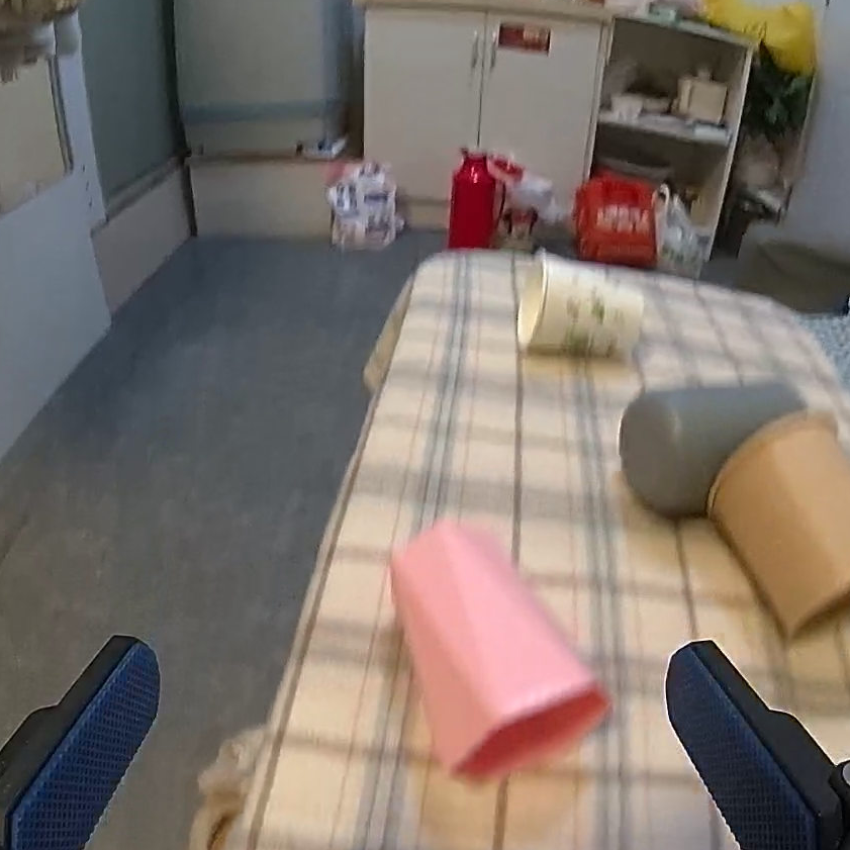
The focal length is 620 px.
Prompt: A shout from the camera bounces off each object. Which of the red flask or the grey cup near (687, 444) sends its echo back slower?
Response: The red flask.

Prompt: In the horizontal range covered by the tan cup near (804, 520) and the red flask, is the tan cup near (804, 520) at the left or right end?
Response: Right.

Prompt: Were the photo printed and hung upside down on a wall, which of the tan cup near (804, 520) or the red flask would be seen nearer the floor?
Response: The red flask.

Prompt: Which direction should a lid resting on the pink cup near (495, 666) be shifted in the image to cover the grey cup near (687, 444) instead, left or right?
Response: Right.

Prompt: Suppose the robot wants the tan cup near (804, 520) dead centre in its view. Should it rotate the camera left or right?
Response: Right.

Prompt: With col = int(2 * x / width), which index would the grey cup near (687, 444) get, column 1 or column 0?
Response: Column 1.

